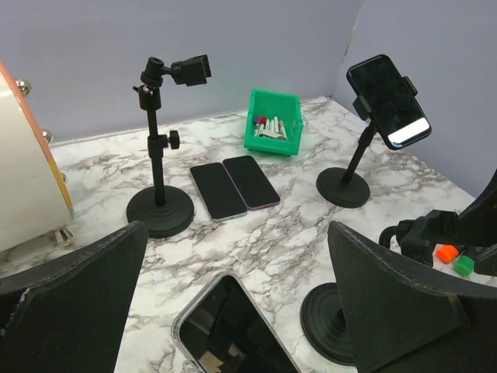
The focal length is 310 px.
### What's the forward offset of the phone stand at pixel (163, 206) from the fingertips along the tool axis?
~0.227 metres

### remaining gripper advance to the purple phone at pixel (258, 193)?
~0.289 metres

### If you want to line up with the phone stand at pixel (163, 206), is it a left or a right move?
Left

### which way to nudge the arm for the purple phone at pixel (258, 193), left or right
Right

